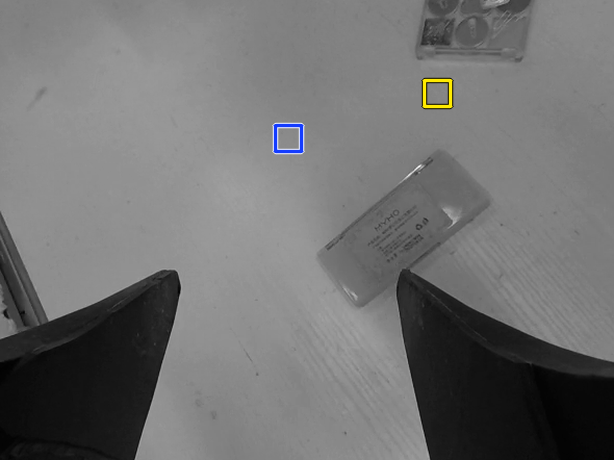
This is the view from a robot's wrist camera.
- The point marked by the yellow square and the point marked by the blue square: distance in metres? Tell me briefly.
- 0.108 m
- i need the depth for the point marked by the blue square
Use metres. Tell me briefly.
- I'd say 0.305 m.
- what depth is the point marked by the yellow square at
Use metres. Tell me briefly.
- About 0.269 m from the camera.
